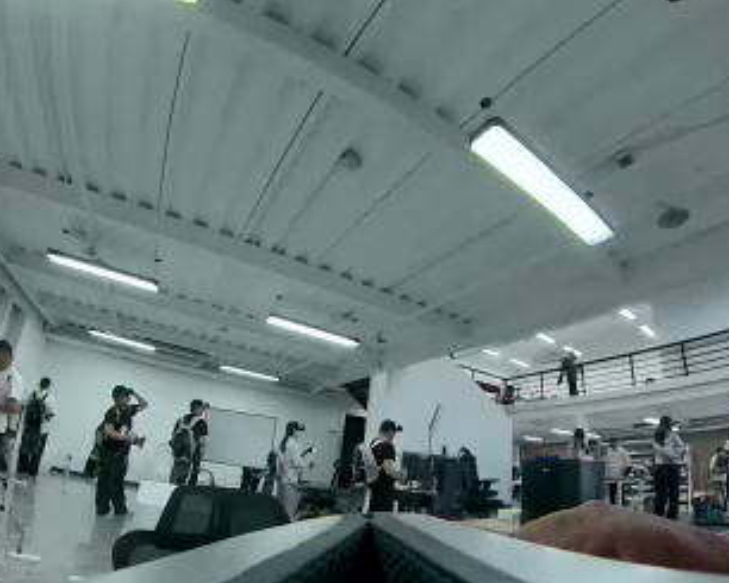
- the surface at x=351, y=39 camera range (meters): 1.61
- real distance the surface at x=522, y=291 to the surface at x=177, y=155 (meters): 3.36
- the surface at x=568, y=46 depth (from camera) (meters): 1.46
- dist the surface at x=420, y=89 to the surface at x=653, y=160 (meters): 1.54
